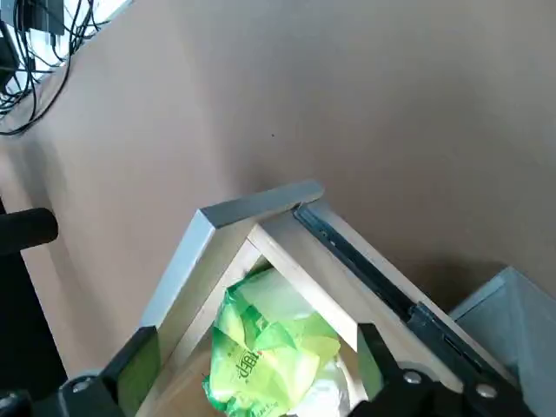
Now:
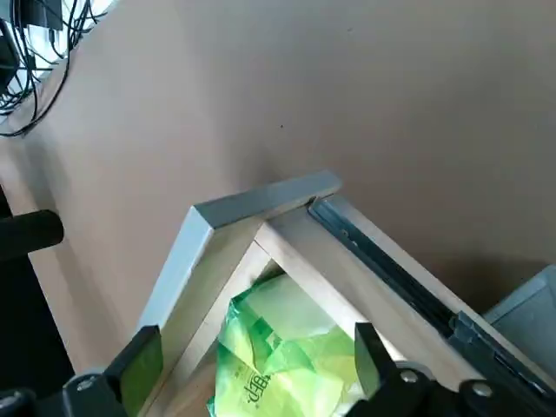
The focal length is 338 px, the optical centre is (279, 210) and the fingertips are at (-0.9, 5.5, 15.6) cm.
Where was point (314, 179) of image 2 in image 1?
[300, 187]
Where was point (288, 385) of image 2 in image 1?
[274, 362]
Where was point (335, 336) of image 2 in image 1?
[314, 320]
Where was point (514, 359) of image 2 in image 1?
[460, 340]
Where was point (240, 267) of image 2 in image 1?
[235, 261]
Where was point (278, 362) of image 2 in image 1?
[265, 341]
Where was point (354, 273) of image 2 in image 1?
[331, 268]
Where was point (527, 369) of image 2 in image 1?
[471, 349]
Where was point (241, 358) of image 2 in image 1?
[234, 338]
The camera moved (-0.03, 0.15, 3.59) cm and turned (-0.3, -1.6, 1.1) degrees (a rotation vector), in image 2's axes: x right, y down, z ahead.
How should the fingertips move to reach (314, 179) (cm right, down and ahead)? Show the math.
Same point in image 1: (300, 187)
Lens distortion: small
Corrected for the turn = (300, 187) rotated by (0.3, 1.6, -1.1) degrees = (309, 185)
Shift in y = 185 - 179 = 6 px, too small to triangulate
Depth by eye ≈ 23.7 cm
Right of the camera = (x - centre x) * depth / focal length = (314 - 279) * 23.7 / 338 = 2.5 cm
Down from the camera = (y - centre y) * depth / focal length = (179 - 210) * 23.7 / 338 = -2.2 cm
From the fingertips = (right, down, depth) - fingertips = (2.5, -2.2, 23.7) - (-0.9, 5.5, 15.6) = (3.4, -7.7, 8.1) cm
If I closed now, would that point be between the fingertips? no
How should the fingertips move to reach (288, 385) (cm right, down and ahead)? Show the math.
Same point in image 1: (274, 362)
Lens distortion: small
Corrected for the turn = (274, 362) rotated by (0.3, 1.6, -1.1) degrees = (286, 360)
Shift in y = 360 - 385 = -25 px
Pixels from centre = 360 - 210 = 150 px
Depth = (focal length * move down - pixels from centre * move ahead) / shift = (338 * 0.15 - 150 * 3.59) / (-25) = (50.7 - 538.5) / (-25) = -487.8 / (-25) = 19.5 cm
Right of the camera = (x - centre x) * depth / focal length = (288 - 279) * 19.5 / 338 = 0.5 cm
Down from the camera = (y - centre y) * depth / focal length = (385 - 210) * 19.5 / 338 = 10.1 cm
From the fingertips = (right, down, depth) - fingertips = (0.5, 10.1, 19.5) - (-0.9, 5.5, 15.6) = (1.4, 4.6, 3.9) cm
If I closed now, would that point be between the fingertips? no
